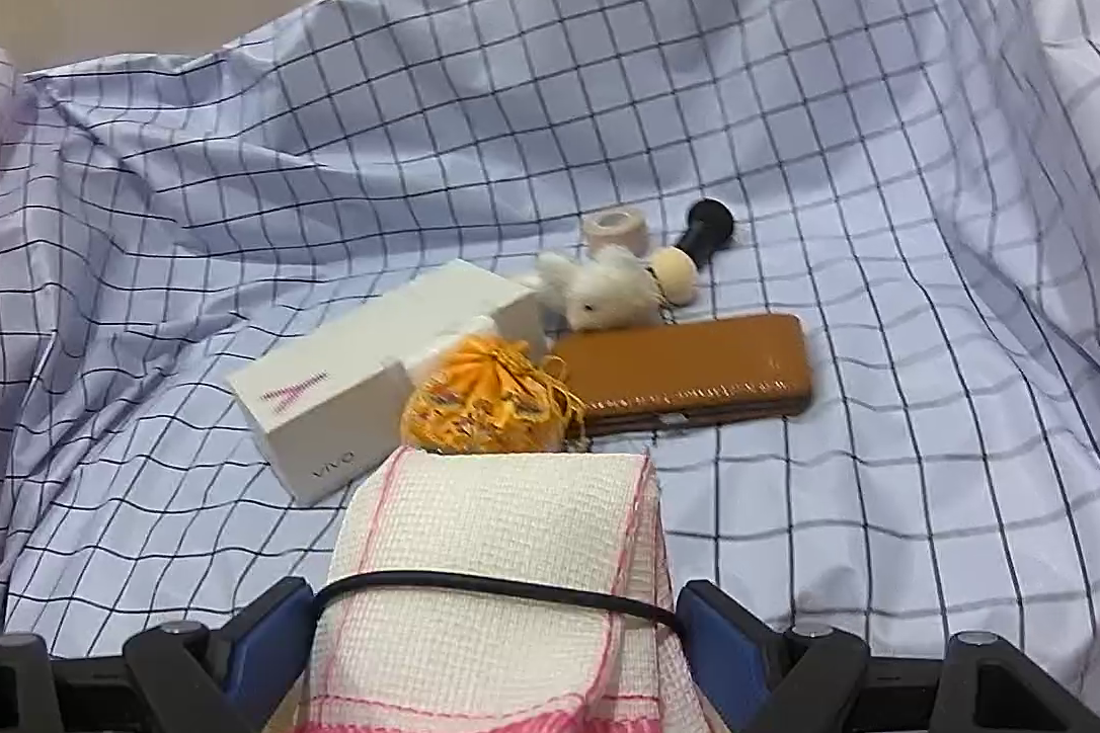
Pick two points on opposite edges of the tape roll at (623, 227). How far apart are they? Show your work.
True size ≈ 4.8 cm
Edges: (582, 232), (647, 232)
Size in pixels = 647 - 582 = 65 px
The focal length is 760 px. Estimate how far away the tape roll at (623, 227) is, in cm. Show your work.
Depth = focal length × true size / size in pixels = 760 × 4.8 / 65 = 56.1 cm
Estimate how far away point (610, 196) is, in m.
0.597
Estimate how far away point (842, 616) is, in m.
0.277
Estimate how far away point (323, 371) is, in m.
0.425
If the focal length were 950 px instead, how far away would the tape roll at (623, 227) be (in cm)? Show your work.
Depth = focal length × true size / size in pixels = 950 × 4.8 / 65 = 70.2 cm
